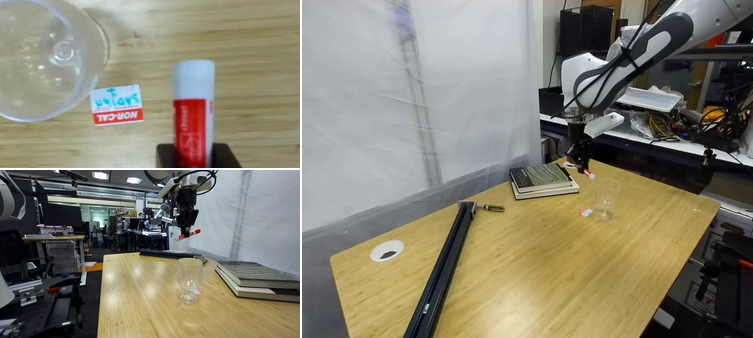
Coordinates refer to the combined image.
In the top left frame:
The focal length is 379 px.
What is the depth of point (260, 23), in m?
0.342
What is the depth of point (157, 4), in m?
0.349
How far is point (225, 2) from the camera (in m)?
0.341
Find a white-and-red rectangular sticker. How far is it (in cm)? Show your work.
Position in the image: (117, 105)
Opposite edges: (91, 107), (142, 102)
Size in pixels = √((142 - 91)² + (107 - 102)²) = 51 px
Actual size ≈ 5.2 cm
Distance from the camera = focal length · actual size / size in pixels = 379 · 5.2 / 51 = 38.6 cm
